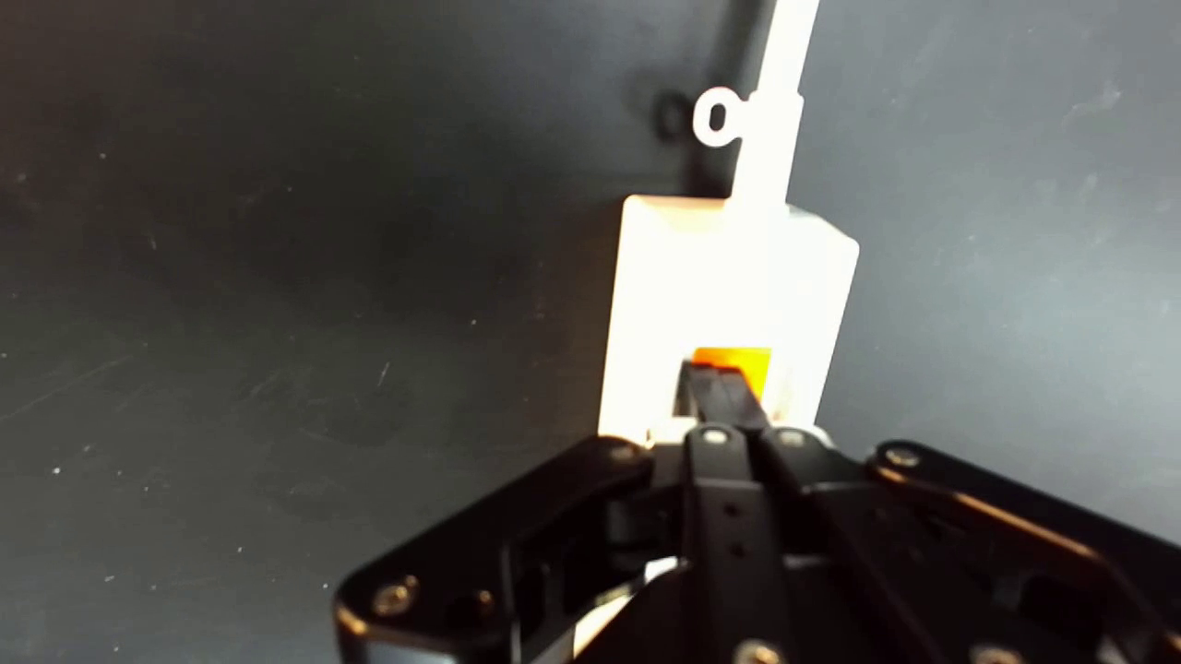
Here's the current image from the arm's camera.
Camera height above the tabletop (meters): 0.178
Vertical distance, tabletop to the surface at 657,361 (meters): 0.030
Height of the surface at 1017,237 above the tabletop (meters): 0.000
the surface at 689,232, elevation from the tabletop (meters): 0.027
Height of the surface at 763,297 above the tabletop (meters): 0.034
